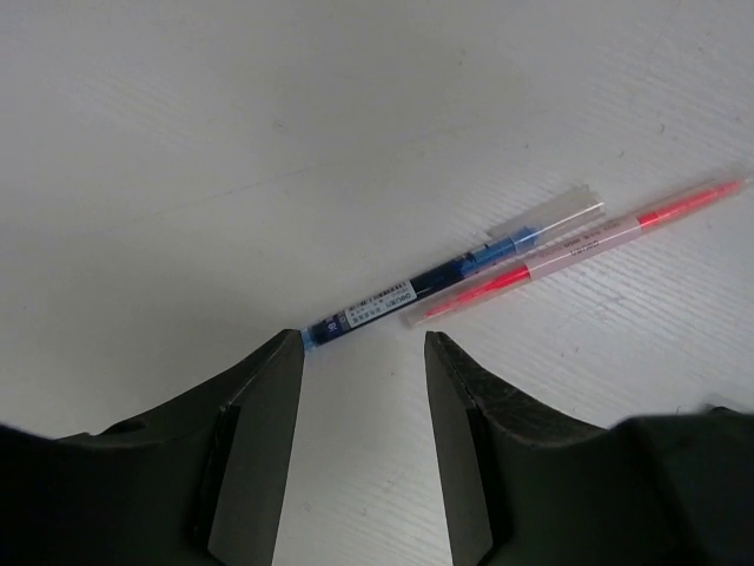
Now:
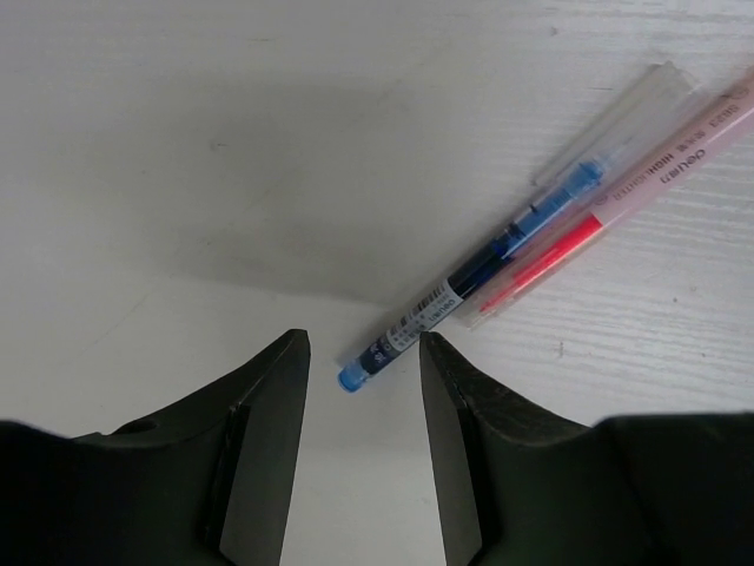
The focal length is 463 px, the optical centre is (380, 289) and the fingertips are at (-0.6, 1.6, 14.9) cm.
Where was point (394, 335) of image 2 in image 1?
[351, 311]
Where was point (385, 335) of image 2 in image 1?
[344, 310]
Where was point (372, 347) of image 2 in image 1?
[329, 318]
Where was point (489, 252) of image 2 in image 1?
[451, 268]
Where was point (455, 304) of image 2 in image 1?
[410, 298]
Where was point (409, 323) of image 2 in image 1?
[368, 304]
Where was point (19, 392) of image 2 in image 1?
out of view
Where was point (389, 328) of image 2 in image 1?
[349, 305]
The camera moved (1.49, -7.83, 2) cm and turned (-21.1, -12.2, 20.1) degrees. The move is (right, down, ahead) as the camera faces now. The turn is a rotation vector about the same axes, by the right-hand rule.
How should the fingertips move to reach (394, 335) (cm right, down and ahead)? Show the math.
Same point in image 1: (351, 311)
Lens distortion: small
Corrected for the turn = (351, 311) rotated by (21.1, 12.2, -20.1) degrees = (429, 129)
Shift in y = 129 - 335 = -206 px
Pixels from centre = 129 - 289 = -160 px
Depth = (focal length * move down - pixels from centre * move ahead) / shift = (463 * (-7.83) - (-160) * 2) / (-206) = (-3625.29 - (-320)) / (-206) = -3305.29 / (-206) = 16.0 cm
Right of the camera = (x - centre x) * depth / focal length = (394 - 380) * 16.0 / 463 = 0.5 cm
Down from the camera = (y - centre y) * depth / focal length = (335 - 289) * 16.0 / 463 = 1.6 cm
From the fingertips = (right, down, depth) - fingertips = (0.5, 1.6, 16.0) - (-0.6, 1.6, 14.9) = (1.1, 0.0, 1.1) cm
Between the fingers? maybe
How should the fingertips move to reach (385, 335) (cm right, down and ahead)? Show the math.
Same point in image 1: (344, 310)
Lens distortion: small
Corrected for the turn = (344, 310) rotated by (21.1, 12.2, -20.1) degrees = (421, 131)
Shift in y = 131 - 335 = -204 px
Pixels from centre = 131 - 289 = -158 px
Depth = (focal length * move down - pixels from centre * move ahead) / shift = (463 * (-7.83) - (-158) * 2) / (-204) = (-3625.29 - (-316)) / (-204) = -3309.29 / (-204) = 16.2 cm
Right of the camera = (x - centre x) * depth / focal length = (385 - 380) * 16.2 / 463 = 0.2 cm
Down from the camera = (y - centre y) * depth / focal length = (335 - 289) * 16.2 / 463 = 1.6 cm
From the fingertips = (right, down, depth) - fingertips = (0.2, 1.6, 16.2) - (-0.6, 1.6, 14.9) = (0.8, 0.0, 1.3) cm
Between the fingers? maybe
